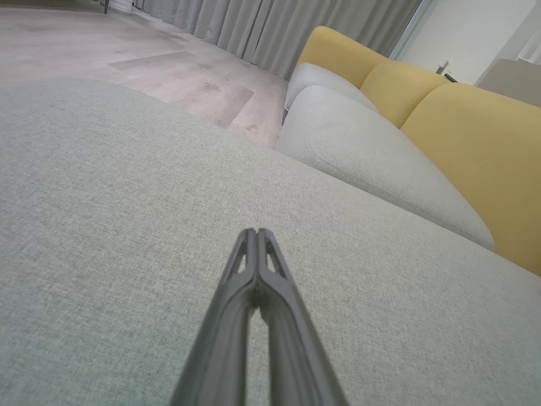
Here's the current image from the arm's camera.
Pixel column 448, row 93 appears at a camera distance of 133 centimeters.
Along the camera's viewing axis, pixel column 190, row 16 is 313 centimeters out.
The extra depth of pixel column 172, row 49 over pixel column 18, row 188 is 207 centimeters.
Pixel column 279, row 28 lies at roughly 316 centimeters from the camera.
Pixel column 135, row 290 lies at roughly 15 centimeters from the camera.
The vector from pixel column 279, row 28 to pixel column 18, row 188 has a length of 358 centimeters.
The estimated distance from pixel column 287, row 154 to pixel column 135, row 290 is 63 centimeters.
